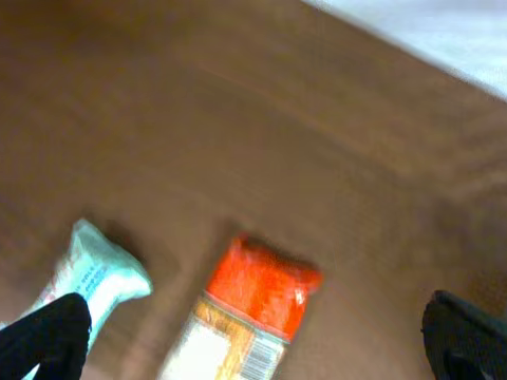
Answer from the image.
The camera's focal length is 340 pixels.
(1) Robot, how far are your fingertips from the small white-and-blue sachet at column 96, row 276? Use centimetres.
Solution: 22.9
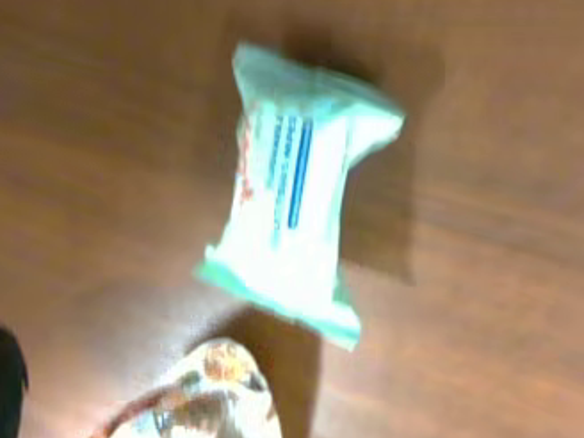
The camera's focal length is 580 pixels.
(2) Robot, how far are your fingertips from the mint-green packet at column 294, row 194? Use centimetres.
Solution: 15.5
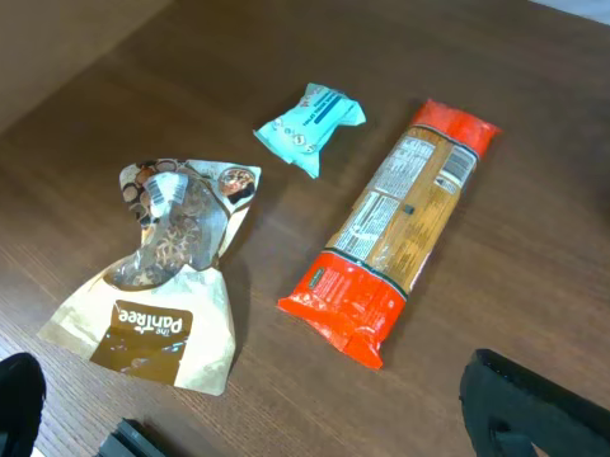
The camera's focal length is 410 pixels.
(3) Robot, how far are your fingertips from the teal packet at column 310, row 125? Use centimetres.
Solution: 36.7
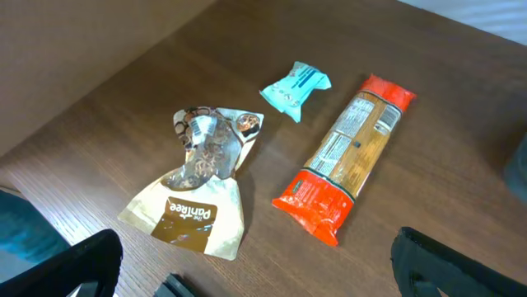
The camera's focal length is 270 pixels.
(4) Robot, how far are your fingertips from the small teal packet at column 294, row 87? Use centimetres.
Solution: 37.0
